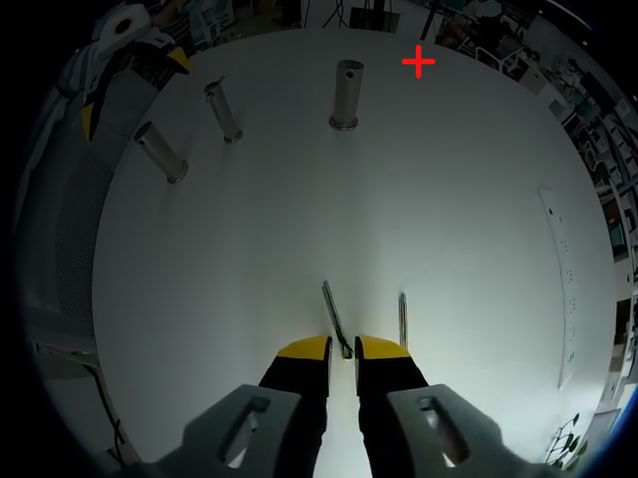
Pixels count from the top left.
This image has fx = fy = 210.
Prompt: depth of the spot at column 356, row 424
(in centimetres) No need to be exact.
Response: Somewhere near 11 centimeters.

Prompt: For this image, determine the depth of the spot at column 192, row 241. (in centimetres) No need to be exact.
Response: Depth: 14 centimeters.

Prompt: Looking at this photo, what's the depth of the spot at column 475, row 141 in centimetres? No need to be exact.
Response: Looks like 18 centimeters.

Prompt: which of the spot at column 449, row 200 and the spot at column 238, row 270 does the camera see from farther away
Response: The spot at column 449, row 200 is further.

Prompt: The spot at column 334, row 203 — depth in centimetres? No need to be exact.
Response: 15 centimeters, roughly.

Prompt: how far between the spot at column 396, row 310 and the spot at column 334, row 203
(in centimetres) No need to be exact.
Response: About 9 centimeters, straight-line.

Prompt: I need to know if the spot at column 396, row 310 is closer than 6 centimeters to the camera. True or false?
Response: false

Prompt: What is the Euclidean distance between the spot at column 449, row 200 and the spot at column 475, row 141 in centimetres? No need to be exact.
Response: Straight line: 11 centimeters.

